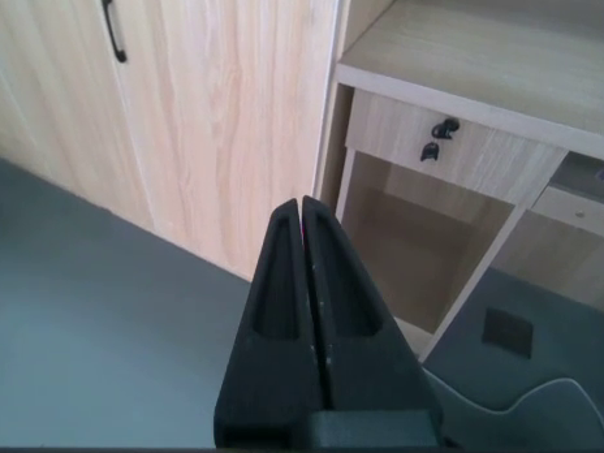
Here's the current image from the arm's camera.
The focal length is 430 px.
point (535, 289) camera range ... 1290 mm.
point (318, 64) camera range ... 651 mm.
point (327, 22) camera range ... 605 mm.
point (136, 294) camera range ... 1119 mm.
